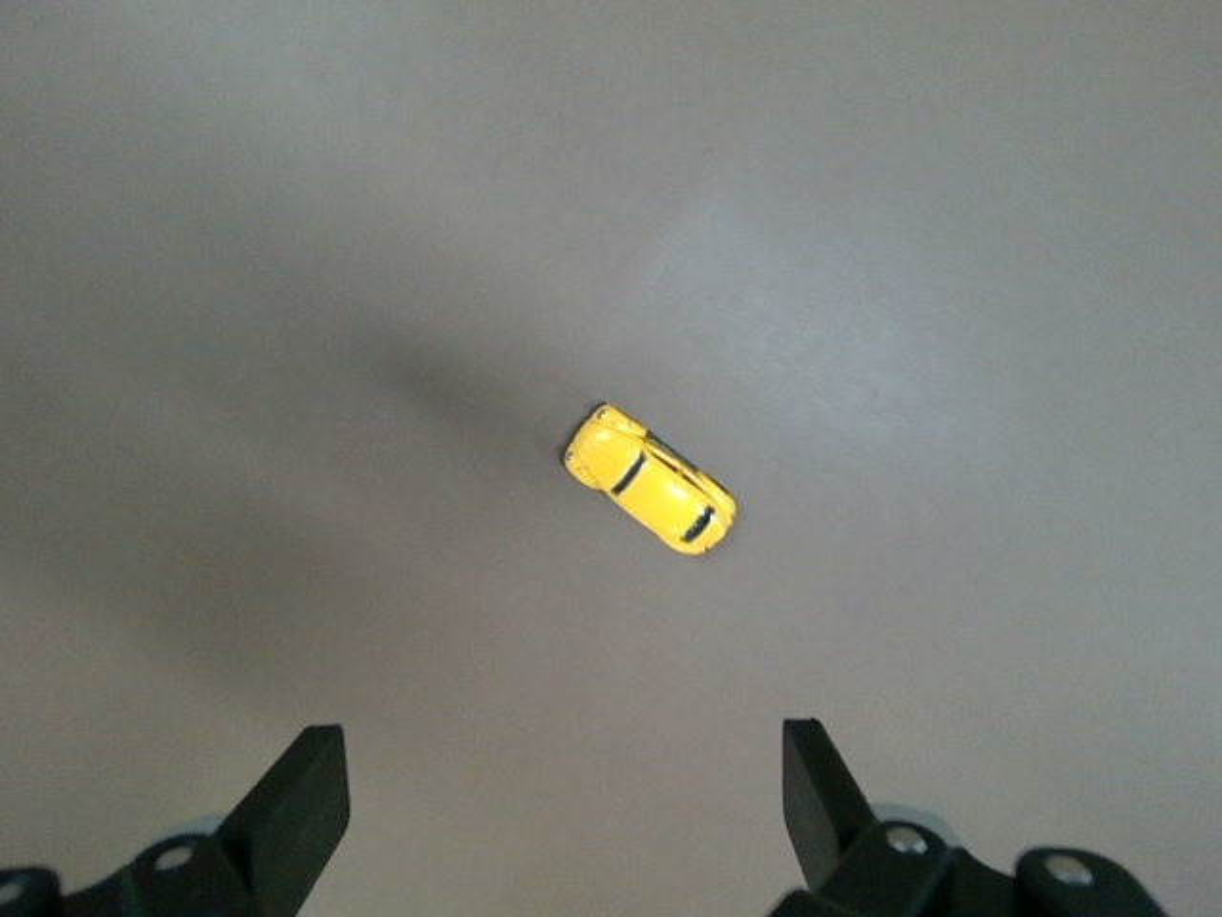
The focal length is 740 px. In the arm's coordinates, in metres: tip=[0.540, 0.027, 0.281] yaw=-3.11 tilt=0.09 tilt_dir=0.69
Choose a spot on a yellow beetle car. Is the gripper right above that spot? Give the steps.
Yellow beetle car: at (613, 453)
Where the gripper would land: (624, 493)
Gap right in the picture: about -0.005 m
Gap up in the picture: about 0.022 m
Picture right, in the arm's axes = (cos(yaw), sin(yaw)) = (cos(-3.11), sin(-3.11)) = (-1.000, -0.032)
Picture up, in the arm's axes = (-sin(yaw), cos(yaw)) = (0.032, -1.000)
Move = gap right * picture right + gap up * picture up = -0.005 * (-1.000, -0.032) + 0.022 * (0.032, -1.000) = (0.006, -0.022) m
Goal = tip + move = (0.540, 0.027) + (0.006, -0.022) = (0.546, 0.005) m
Distance to move = sqrt(0.006^2 + (-0.022)^2) = 0.023 m
Lined up (within 0.02 m)? 0.023 >= 0.02, so no
